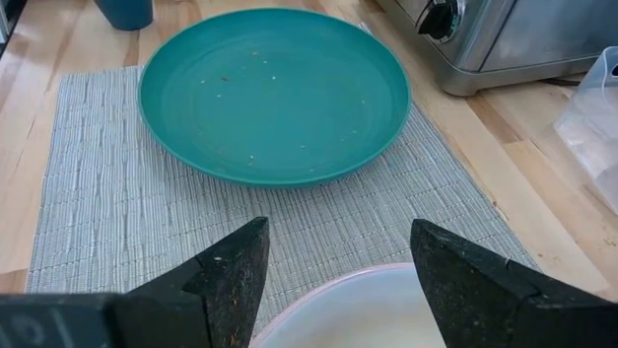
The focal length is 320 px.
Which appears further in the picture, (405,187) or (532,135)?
(532,135)

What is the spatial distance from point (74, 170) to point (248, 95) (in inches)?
6.87

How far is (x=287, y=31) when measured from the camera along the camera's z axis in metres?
0.39

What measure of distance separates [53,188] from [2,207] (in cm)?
3.7

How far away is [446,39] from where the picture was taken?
33.9 cm

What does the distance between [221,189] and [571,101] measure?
359 mm

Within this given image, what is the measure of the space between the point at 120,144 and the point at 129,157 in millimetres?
21

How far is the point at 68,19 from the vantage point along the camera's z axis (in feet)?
1.44

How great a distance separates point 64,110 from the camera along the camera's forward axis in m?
0.33

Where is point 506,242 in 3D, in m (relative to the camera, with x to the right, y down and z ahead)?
(0.162, 0.056, 0.258)

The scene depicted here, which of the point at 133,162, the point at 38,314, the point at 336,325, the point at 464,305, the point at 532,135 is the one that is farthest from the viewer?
the point at 532,135

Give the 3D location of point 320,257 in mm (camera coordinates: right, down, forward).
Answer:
(9, 64, 243)

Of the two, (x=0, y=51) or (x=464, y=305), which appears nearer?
(x=464, y=305)

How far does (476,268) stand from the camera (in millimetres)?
71

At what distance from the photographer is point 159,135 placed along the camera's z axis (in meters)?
0.27

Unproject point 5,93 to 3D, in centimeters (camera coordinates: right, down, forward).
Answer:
(-32.4, -8.6, 34.4)

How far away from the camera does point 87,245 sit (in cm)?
24.3

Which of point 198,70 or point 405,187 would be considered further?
point 198,70

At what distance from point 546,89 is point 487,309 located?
1.404ft

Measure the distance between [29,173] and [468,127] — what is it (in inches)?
16.70

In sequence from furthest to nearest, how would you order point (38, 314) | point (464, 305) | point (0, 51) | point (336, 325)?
point (0, 51), point (336, 325), point (464, 305), point (38, 314)

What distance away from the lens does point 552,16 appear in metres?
0.31

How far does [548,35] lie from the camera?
328 mm
